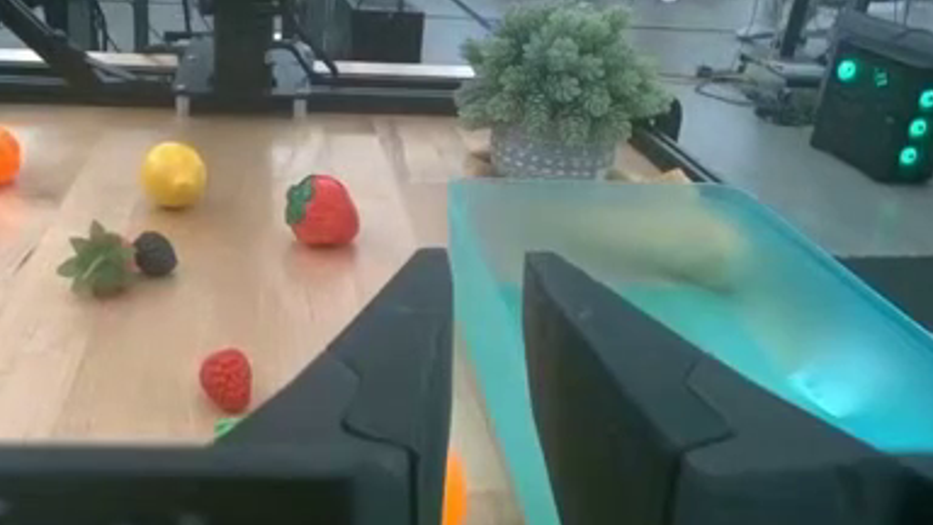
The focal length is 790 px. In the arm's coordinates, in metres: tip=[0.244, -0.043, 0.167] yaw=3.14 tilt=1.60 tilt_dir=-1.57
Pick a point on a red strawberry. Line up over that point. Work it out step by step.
Red strawberry: pixel (319, 212)
Spot straight below the gripper: below the image
Offset right in the image ≈ -0.053 m
Offset up in the image ≈ 0.362 m
Image right, in the arm's axes = (cos(yaw), sin(yaw)) = (cos(3.14), sin(3.14)) = (-1.000, 0.002)
Image up, in the arm's axes = (-sin(yaw), cos(yaw)) = (-0.002, -1.000)
Move = offset right × image right + offset up × image up = -0.053 × (-1.000, 0.002) + 0.362 × (-0.002, -1.000) = (0.052, -0.362) m
New position = tip + move = (0.244, -0.043) + (0.052, -0.362) = (0.296, -0.405) m
Distance to move = √(0.052² + (-0.362)²) = 0.366 m
Already lined up (within 0.02 m)? 0.366 ≥ 0.02, so no
